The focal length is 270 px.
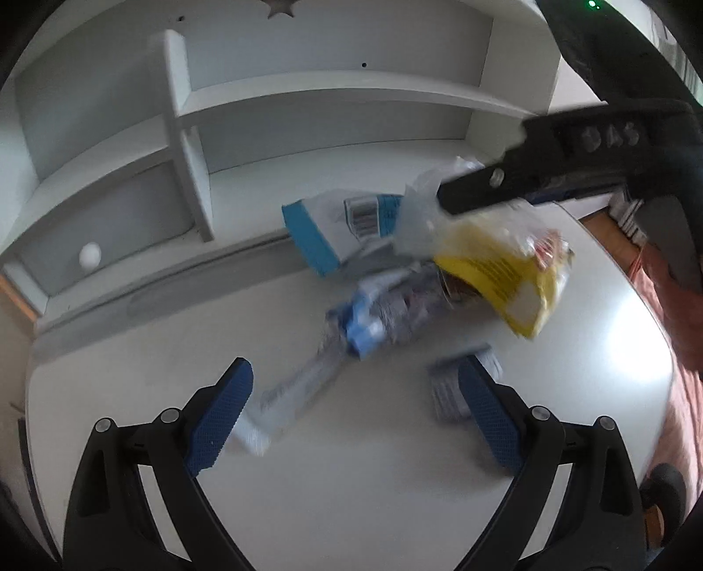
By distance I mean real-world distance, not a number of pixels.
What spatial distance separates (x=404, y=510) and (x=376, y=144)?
43.6 centimetres

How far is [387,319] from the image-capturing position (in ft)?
0.462

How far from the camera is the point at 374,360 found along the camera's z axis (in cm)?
17.0

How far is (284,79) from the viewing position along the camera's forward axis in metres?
0.204

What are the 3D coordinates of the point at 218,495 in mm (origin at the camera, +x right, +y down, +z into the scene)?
(-77, 121, 105)

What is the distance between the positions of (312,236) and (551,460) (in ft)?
0.520

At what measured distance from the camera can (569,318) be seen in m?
0.200

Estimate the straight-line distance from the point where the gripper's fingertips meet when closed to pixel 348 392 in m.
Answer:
0.039

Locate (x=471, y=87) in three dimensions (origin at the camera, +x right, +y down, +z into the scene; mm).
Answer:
(197, -330, 327)

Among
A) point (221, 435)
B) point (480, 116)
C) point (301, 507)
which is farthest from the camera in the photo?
point (480, 116)

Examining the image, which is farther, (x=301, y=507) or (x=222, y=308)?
(x=222, y=308)

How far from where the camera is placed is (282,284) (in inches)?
7.94

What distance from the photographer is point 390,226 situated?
0.182 metres

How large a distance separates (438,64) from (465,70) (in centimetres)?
6.5

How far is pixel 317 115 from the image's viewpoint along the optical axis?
1.015ft

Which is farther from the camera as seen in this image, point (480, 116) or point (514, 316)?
point (480, 116)

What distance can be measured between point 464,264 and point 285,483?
158 millimetres

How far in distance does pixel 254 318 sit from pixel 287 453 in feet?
0.311

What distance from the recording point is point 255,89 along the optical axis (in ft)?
0.561

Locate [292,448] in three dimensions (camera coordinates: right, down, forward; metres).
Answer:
(-0.034, 0.093, 0.131)

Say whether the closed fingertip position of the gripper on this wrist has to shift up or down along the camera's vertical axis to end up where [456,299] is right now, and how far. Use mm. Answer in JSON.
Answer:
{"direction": "up", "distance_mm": 26}

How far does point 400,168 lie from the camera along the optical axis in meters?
0.333

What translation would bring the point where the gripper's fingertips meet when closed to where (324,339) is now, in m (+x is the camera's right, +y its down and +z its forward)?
(-0.018, 0.001, 0.046)

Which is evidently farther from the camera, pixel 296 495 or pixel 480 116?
pixel 480 116

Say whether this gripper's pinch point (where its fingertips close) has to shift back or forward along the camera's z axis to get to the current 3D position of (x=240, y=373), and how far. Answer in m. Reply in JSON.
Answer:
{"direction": "back", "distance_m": 0.032}

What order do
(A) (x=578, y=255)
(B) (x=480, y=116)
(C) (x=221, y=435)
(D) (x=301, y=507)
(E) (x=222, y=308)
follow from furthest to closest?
(B) (x=480, y=116) → (A) (x=578, y=255) → (E) (x=222, y=308) → (D) (x=301, y=507) → (C) (x=221, y=435)

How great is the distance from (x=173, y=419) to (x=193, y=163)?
0.660 ft
